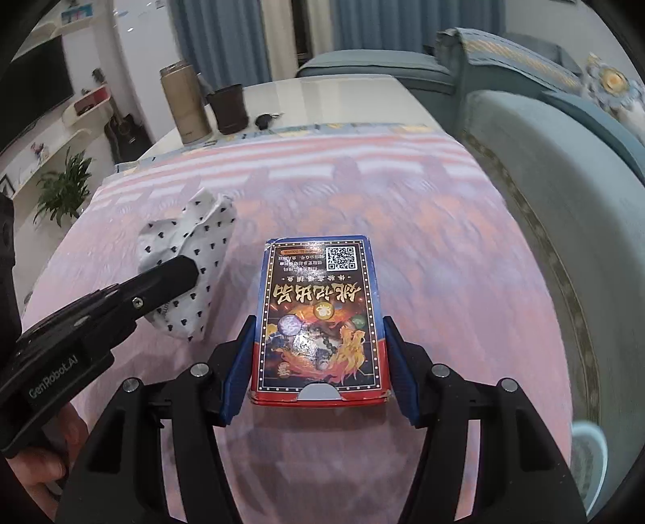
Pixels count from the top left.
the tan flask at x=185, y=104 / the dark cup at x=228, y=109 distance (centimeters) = 9
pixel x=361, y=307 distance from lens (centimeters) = 11
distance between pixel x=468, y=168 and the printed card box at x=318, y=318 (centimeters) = 26
